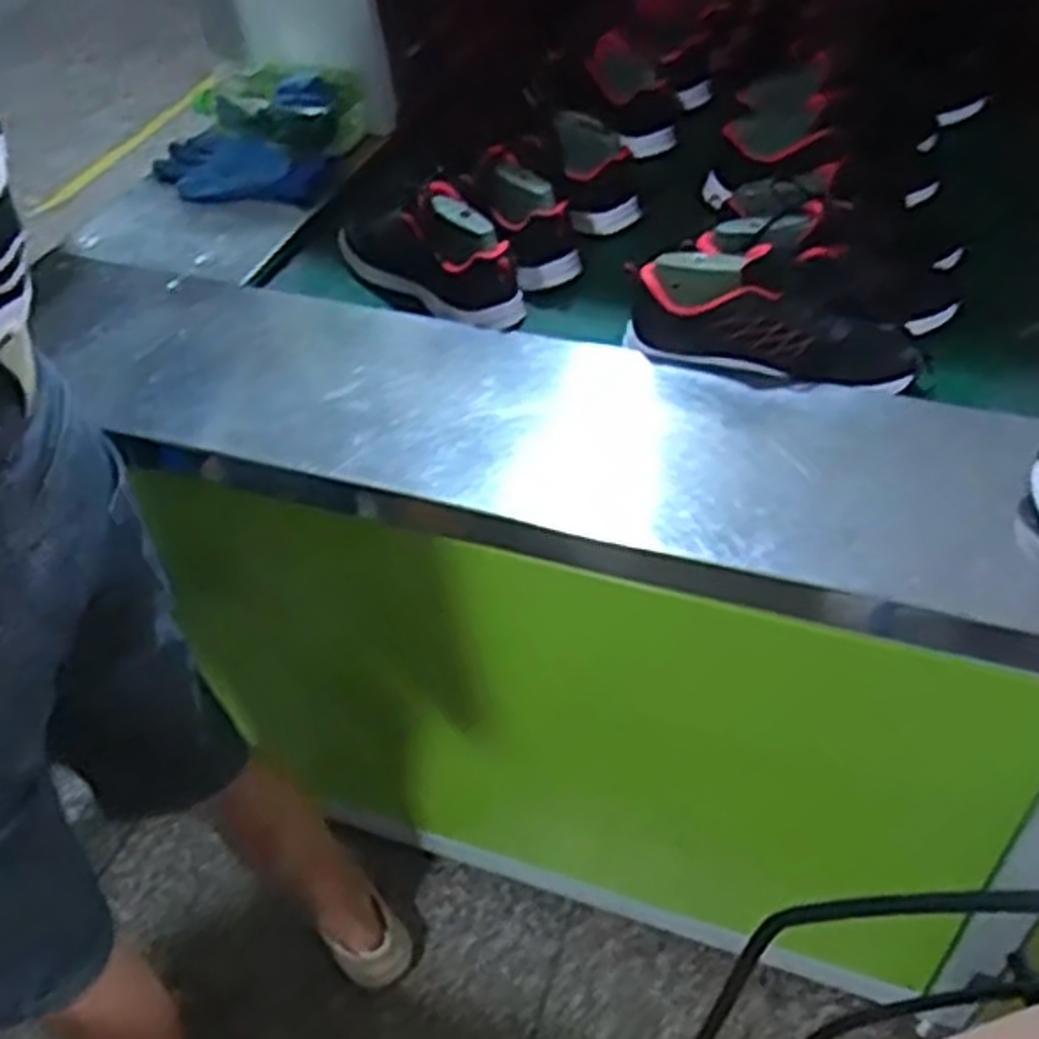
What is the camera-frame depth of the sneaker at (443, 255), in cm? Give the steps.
Edges: (428, 181), (508, 330)
Real size parallel to the image plane ≈ 17.0 cm
Size in pixels = √((508 − 428)² + (330 − 181)²) = 169 px
Focal length ≈ 1050 px
Distance = focal length × real size / size in pixels = 1050 × 17.0 / 169 = 105.6 cm
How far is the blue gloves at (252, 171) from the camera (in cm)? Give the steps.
Edges: (153, 164), (331, 169)
Real size parallel to the image plane ≈ 21.2 cm
Size in pixels = √((331 − 153)² + (169 − 164)²) = 178 px
Distance = focal length × real size / size in pixels = 1050 × 21.2 / 178 = 125.1 cm
